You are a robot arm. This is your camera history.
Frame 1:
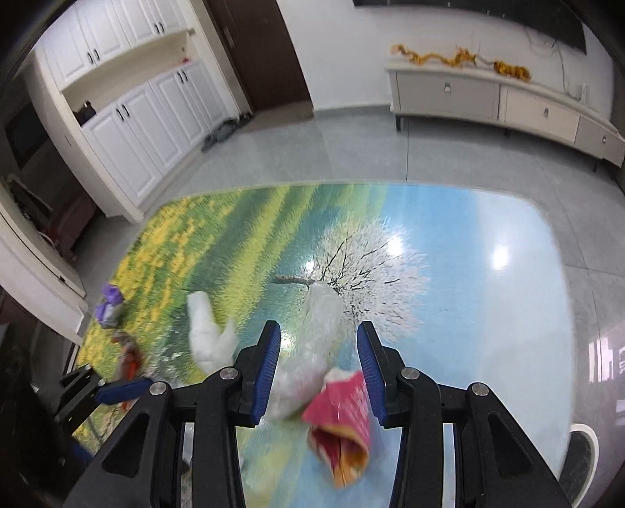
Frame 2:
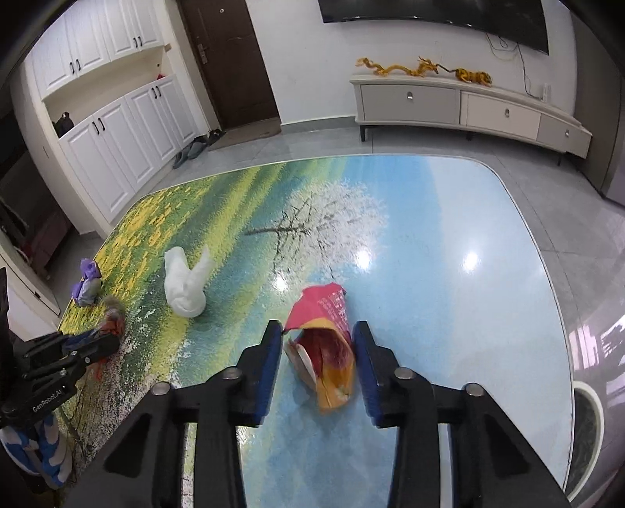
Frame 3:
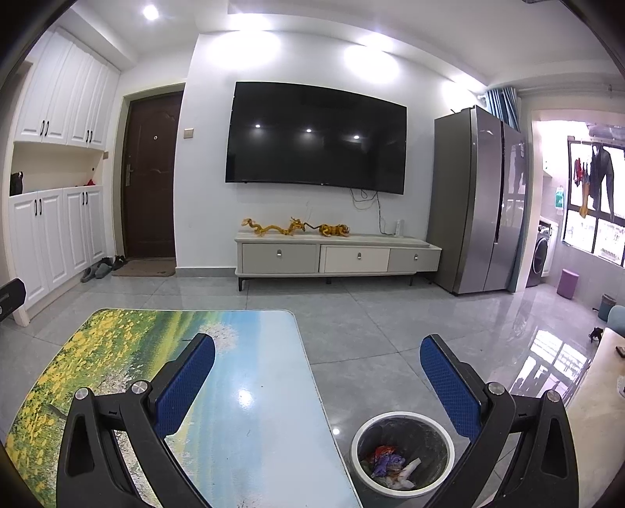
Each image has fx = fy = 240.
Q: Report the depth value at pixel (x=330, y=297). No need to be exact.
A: About 71 inches
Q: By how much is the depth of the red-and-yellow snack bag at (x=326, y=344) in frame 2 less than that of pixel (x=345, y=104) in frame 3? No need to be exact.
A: 63 inches
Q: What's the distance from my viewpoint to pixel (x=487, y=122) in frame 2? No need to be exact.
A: About 38 inches
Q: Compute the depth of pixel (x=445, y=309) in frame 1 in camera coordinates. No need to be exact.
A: About 6 inches
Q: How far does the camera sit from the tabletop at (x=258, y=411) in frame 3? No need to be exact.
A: About 12 inches
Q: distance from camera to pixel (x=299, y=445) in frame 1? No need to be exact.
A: About 5 inches
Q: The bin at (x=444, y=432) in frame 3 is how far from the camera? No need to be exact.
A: About 17 inches
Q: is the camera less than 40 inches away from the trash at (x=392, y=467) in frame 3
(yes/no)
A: Yes
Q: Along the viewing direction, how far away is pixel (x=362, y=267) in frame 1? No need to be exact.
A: About 7 inches
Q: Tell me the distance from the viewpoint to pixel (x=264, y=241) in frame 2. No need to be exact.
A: About 8 inches
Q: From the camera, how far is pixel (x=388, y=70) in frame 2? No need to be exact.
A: About 41 inches
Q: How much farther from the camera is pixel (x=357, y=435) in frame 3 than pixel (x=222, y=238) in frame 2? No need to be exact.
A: 9 inches
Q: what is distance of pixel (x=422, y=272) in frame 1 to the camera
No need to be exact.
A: About 7 inches
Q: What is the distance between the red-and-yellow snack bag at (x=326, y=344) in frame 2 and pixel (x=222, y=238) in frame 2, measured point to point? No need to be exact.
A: About 6 inches
